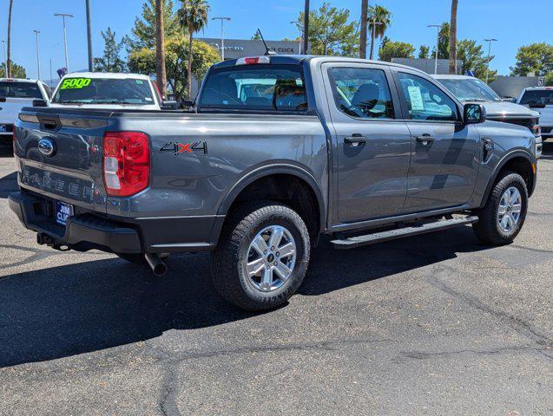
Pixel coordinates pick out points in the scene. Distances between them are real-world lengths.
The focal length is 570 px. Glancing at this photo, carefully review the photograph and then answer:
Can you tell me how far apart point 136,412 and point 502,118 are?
9.75 m

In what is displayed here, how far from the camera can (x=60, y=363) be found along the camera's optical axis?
3381 mm

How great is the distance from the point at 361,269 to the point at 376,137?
1.38m

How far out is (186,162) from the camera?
362 cm

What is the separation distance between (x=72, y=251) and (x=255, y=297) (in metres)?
2.57

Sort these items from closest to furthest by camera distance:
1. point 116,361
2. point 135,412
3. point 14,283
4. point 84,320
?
point 135,412
point 116,361
point 84,320
point 14,283

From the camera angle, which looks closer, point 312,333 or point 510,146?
point 312,333

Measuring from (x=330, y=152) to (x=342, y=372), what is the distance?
5.67 feet

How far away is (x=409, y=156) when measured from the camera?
197 inches

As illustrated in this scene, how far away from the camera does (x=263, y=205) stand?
4113 millimetres

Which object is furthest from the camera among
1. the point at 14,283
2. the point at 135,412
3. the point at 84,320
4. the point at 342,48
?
the point at 342,48

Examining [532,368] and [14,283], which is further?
[14,283]

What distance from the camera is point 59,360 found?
3422 millimetres

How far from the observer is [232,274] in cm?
395

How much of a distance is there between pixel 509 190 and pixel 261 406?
4344 mm

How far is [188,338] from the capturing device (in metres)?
3.79

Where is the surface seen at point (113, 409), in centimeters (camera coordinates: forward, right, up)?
(290, -83, -103)

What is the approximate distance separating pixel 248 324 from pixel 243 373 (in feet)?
2.39

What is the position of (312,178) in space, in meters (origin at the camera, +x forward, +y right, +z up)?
(4.29, 0.27, 0.22)

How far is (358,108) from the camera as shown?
4.78m

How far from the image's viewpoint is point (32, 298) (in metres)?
4.43

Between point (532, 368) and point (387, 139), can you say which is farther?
point (387, 139)

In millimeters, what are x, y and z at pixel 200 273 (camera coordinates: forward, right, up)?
(5164, -690, -592)
